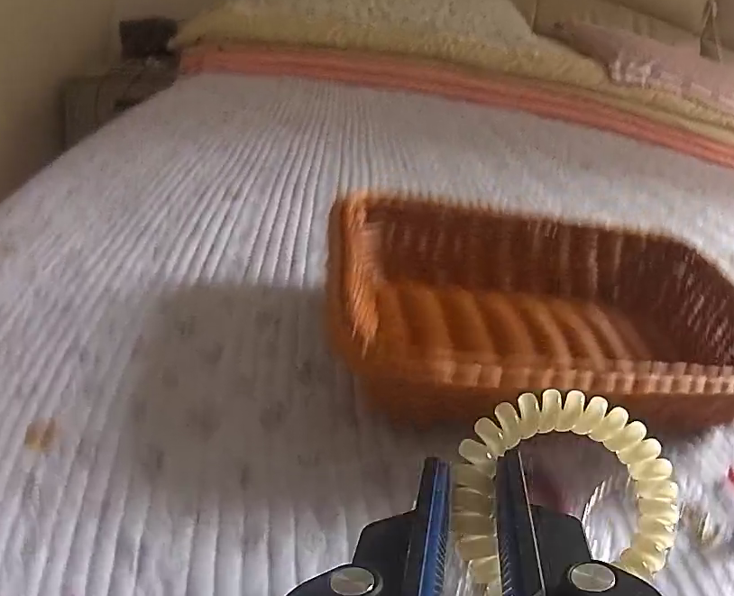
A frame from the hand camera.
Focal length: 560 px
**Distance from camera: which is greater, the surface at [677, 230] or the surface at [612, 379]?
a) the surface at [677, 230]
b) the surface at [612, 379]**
a

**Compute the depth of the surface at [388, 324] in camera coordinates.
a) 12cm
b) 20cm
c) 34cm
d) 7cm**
c

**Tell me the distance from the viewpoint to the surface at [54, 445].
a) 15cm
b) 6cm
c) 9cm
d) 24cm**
d

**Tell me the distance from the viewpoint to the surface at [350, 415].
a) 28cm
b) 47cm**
a

